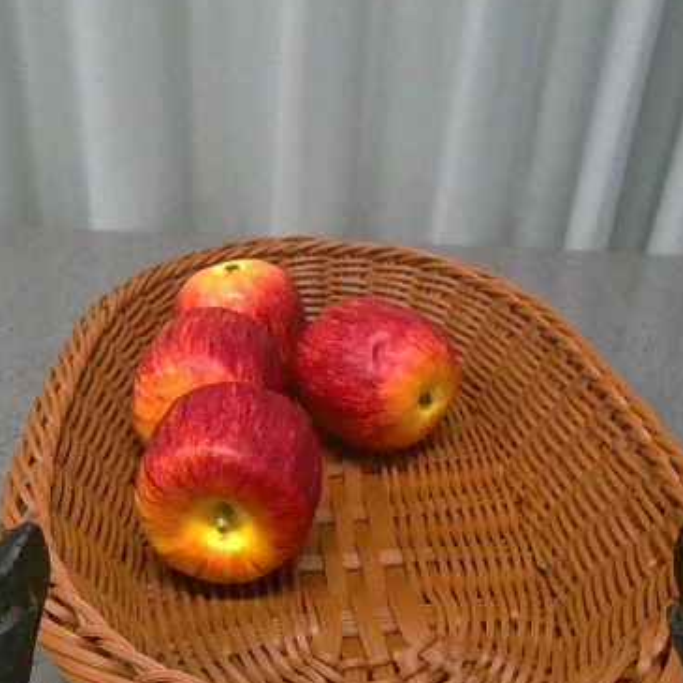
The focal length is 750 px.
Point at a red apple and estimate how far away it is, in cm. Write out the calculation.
Location: (204, 347)
Opposite edges: (133, 387), (272, 336)
Apparent span = √((272 - 133)² + (387 - 336)²) = 148 px
Actual span ≈ 6.4 cm
Distance from the camera = focal length × actual span / apparent span = 750 × 6.4 / 148 = 32.4 cm
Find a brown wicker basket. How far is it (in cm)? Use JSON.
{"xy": [459, 642], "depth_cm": 25.7}
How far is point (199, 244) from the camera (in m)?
0.642
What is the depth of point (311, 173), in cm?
63.8
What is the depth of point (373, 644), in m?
0.258
